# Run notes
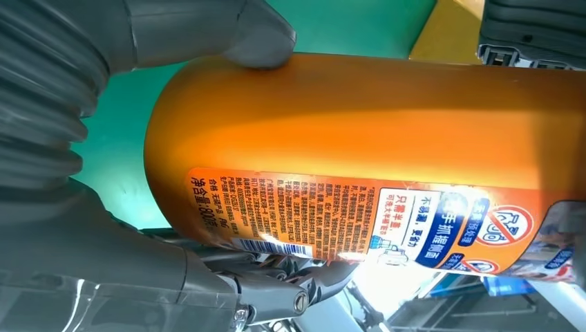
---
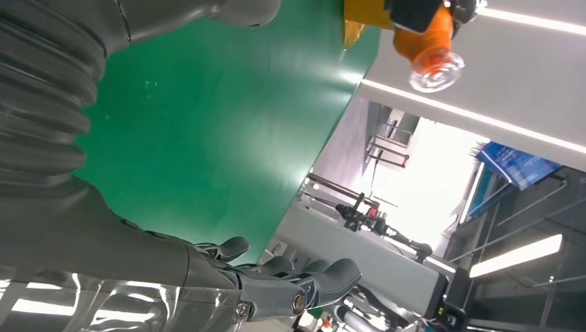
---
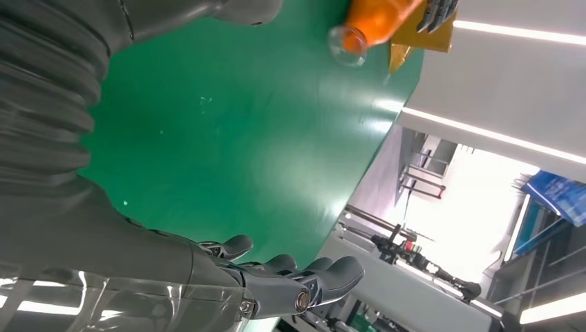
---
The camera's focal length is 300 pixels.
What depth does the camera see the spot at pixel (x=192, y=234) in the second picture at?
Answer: It's 0.500 metres away.
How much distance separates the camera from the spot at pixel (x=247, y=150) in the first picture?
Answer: 0.095 metres, roughly.
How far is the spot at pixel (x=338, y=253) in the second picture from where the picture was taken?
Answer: 1.491 metres, roughly.
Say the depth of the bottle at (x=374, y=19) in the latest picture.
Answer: The camera is 0.446 metres from the bottle at (x=374, y=19) in the latest picture.
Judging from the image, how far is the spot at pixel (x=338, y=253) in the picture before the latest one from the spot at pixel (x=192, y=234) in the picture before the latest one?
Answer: roughly 1.114 metres
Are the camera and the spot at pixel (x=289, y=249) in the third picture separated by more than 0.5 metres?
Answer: Yes.
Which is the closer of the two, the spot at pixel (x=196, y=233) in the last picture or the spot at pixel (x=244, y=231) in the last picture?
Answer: Closer: the spot at pixel (x=196, y=233) in the last picture
